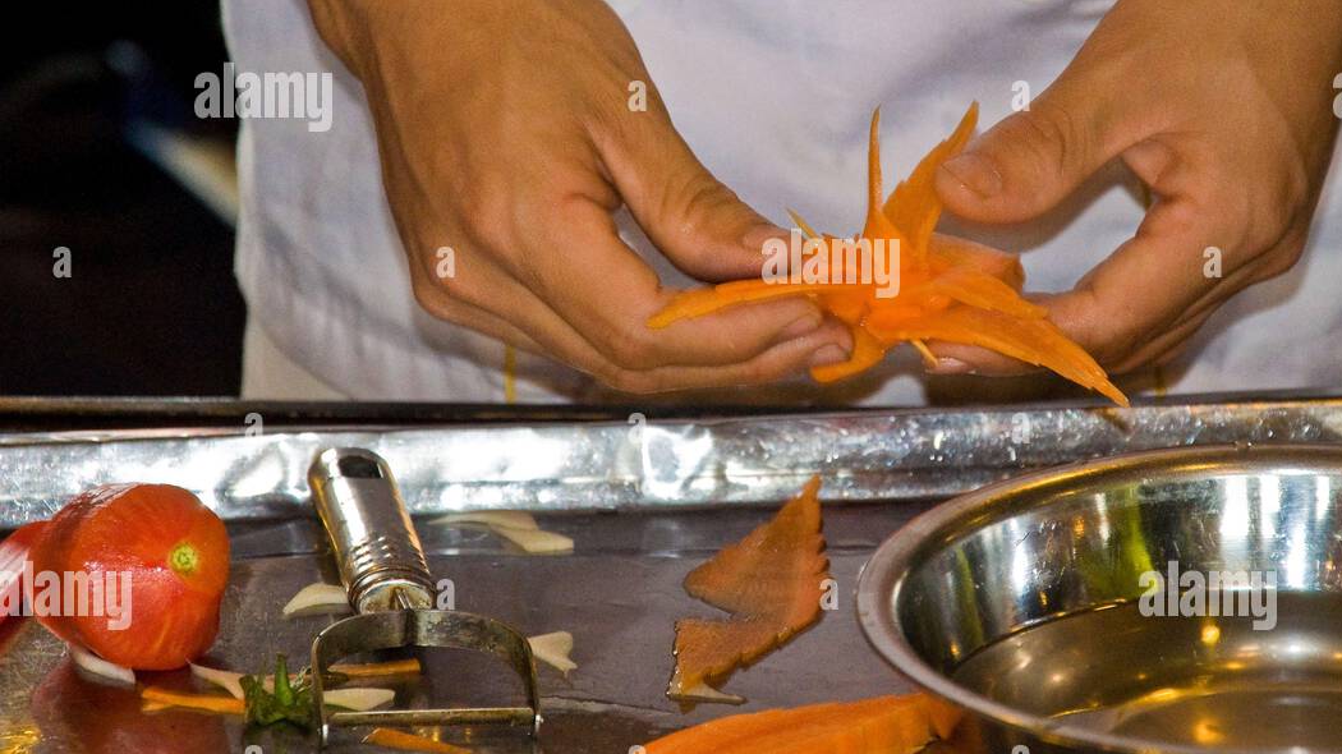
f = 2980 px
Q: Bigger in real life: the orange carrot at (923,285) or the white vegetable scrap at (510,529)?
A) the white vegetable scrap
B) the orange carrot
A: B) the orange carrot
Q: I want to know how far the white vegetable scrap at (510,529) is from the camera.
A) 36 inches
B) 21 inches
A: A) 36 inches
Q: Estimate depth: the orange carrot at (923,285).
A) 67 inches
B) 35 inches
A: B) 35 inches
